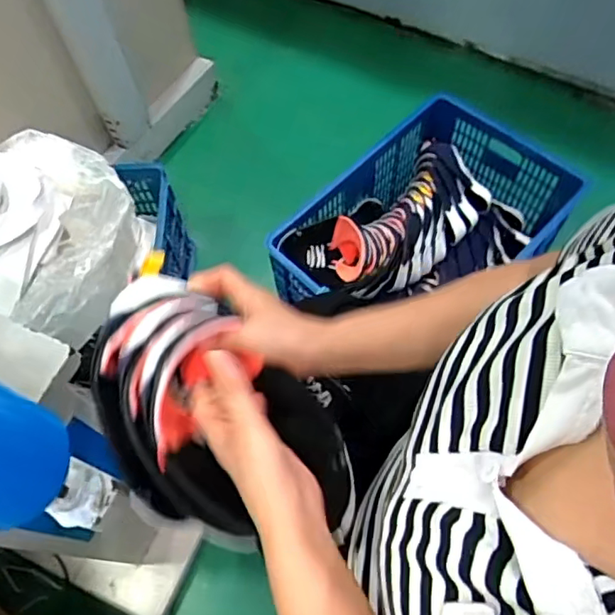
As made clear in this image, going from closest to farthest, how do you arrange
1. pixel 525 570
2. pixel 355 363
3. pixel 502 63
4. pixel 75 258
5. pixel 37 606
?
1. pixel 525 570
2. pixel 355 363
3. pixel 75 258
4. pixel 37 606
5. pixel 502 63

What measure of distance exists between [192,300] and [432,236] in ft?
2.858

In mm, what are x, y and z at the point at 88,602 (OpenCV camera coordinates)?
(-460, 620, 1177)

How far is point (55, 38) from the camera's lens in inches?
50.66

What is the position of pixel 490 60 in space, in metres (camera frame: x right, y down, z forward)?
(0.589, -0.794, 1.803)

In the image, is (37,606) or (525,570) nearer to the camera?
(525,570)

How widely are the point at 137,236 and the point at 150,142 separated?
51.5cm

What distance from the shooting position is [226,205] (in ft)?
7.071

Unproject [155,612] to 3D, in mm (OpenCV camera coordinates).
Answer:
(-301, 603, 1108)

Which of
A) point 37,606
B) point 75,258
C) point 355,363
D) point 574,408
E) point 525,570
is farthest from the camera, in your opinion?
point 37,606

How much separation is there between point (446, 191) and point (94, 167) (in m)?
0.780

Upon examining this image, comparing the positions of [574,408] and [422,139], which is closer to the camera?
[574,408]

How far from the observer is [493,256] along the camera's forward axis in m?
1.345

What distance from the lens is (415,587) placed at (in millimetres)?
278

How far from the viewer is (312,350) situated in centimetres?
48.9

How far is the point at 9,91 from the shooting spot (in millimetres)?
1222

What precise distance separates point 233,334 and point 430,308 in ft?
0.571

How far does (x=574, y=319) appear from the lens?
264mm

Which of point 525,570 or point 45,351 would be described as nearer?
point 525,570

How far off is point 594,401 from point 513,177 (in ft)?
3.988

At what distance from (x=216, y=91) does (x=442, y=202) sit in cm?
89.7

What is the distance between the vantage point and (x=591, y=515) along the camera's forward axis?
235 mm

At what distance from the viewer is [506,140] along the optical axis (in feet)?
4.284
